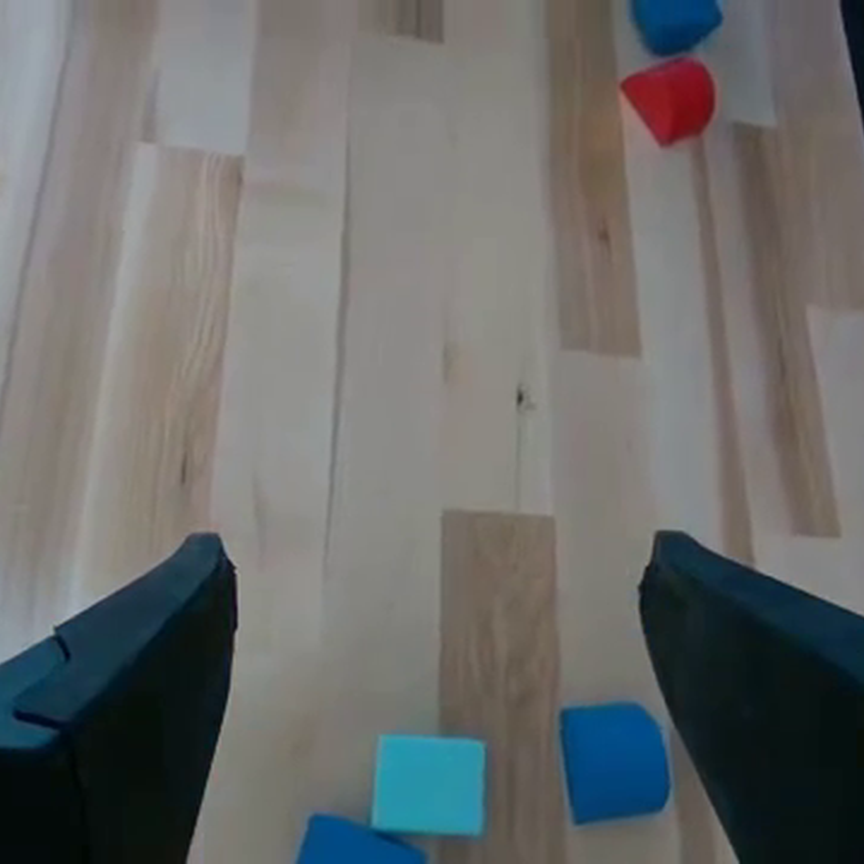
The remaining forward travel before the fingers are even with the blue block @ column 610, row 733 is 12 centimetres.
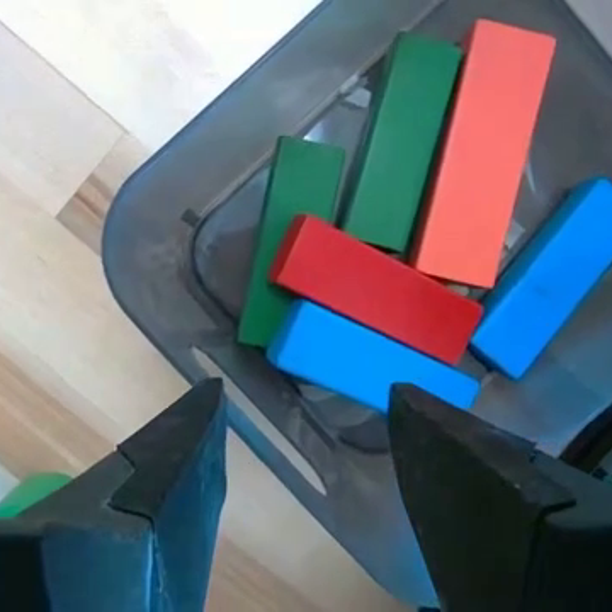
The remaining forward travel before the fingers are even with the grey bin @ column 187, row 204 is 12 centimetres.
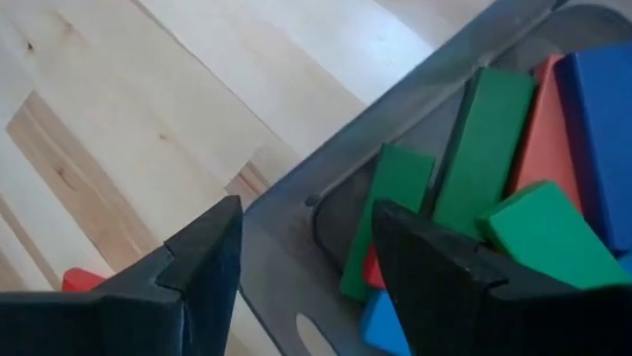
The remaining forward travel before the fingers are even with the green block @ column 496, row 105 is 6 centimetres.
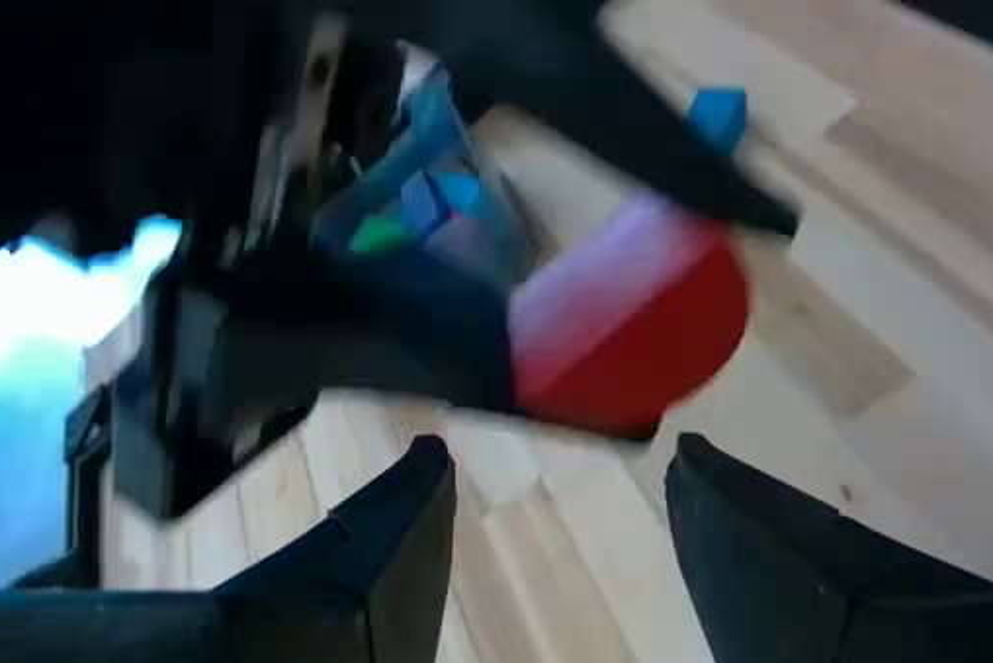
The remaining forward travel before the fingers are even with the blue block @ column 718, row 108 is 30 centimetres.
